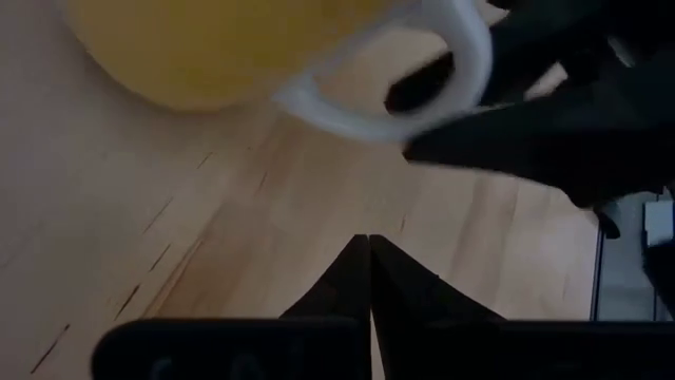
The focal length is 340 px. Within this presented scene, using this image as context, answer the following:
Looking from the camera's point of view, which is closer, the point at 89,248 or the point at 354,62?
the point at 89,248

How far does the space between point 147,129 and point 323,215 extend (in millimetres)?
75

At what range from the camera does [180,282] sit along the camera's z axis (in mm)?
115

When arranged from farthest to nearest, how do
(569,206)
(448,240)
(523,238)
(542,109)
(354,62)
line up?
1. (569,206)
2. (523,238)
3. (448,240)
4. (354,62)
5. (542,109)

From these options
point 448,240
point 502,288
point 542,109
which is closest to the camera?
point 542,109

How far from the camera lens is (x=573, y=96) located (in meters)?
0.089

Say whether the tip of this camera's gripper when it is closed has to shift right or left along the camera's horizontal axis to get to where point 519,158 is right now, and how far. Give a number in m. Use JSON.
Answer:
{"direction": "right", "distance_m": 0.042}

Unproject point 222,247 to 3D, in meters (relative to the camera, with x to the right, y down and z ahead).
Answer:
(-0.043, 0.020, 0.124)

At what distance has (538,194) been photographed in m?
0.272

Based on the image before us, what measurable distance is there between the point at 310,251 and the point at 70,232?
0.270ft

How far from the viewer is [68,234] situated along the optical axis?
9.9cm

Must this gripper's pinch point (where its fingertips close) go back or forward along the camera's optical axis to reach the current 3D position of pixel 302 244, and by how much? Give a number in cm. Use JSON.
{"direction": "forward", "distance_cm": 3.4}

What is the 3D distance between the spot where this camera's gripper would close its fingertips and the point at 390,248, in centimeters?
1.8

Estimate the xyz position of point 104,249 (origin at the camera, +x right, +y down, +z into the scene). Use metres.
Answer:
(-0.072, 0.017, 0.103)

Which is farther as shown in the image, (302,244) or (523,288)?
(523,288)

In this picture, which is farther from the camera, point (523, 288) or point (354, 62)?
point (523, 288)

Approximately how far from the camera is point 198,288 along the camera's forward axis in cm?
11.8

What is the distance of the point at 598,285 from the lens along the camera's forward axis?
32.2 cm

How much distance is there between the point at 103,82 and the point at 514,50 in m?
0.134

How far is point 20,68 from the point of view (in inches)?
3.82

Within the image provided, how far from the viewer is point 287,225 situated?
14.0 centimetres

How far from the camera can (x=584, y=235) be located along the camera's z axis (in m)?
0.316

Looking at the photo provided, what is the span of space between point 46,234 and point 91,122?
0.035 meters

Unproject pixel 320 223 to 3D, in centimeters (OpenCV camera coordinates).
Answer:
(-0.9, 1.3, 14.9)

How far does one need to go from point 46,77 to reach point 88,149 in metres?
0.023

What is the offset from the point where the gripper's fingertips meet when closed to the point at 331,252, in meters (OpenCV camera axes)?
(-0.014, 0.007, 0.042)

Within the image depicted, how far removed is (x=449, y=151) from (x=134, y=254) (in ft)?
0.335
